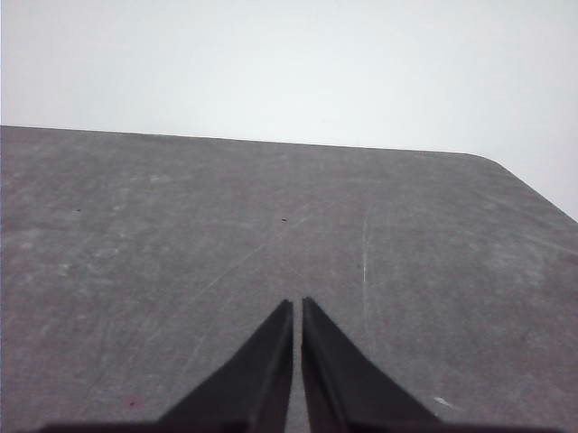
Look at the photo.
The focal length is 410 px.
the point at column 158, row 95 depth from viewpoint = 67.8 centimeters
measured depth of the point at column 200, row 92 = 67.8 centimeters
viewer distance to the point at column 265, row 50 = 64.9 centimeters
measured depth of the point at column 553, row 68 = 66.9 centimeters
lens-to-point at column 28, row 129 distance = 68.6 centimeters
depth reading for the point at column 340, row 195 = 54.8 centimeters
